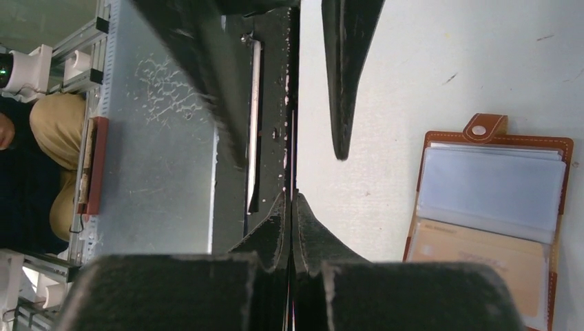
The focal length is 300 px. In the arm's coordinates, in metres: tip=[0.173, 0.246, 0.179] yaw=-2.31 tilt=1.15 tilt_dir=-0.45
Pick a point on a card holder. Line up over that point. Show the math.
Card holder: pixel (493, 176)
Where the gripper would land: (385, 207)
Error right in the picture ≈ 0.092 m
Error up in the picture ≈ 0.023 m
Picture right, in the arm's axes = (cos(yaw), sin(yaw)) = (cos(-2.31), sin(-2.31)) = (-0.674, -0.739)
Picture up, in the arm's axes = (-sin(yaw), cos(yaw)) = (0.739, -0.674)
Move = error right × picture right + error up × picture up = 0.092 × (-0.674, -0.739) + 0.023 × (0.739, -0.674) = (-0.045, -0.083) m
New position = tip + move = (0.173, 0.246) + (-0.045, -0.083) = (0.128, 0.163) m
Distance to move = √((-0.045)² + (-0.083)²) = 0.094 m
Lined up already (within 0.02 m)? 0.094 ≥ 0.02, so no
